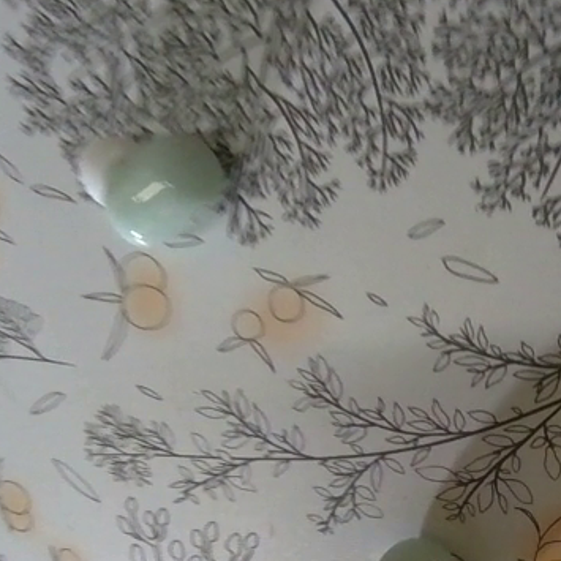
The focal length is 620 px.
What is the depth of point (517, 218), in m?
0.094
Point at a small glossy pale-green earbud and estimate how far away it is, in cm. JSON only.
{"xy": [160, 185], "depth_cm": 9.9}
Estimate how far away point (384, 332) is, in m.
0.106
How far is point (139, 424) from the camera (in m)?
0.129
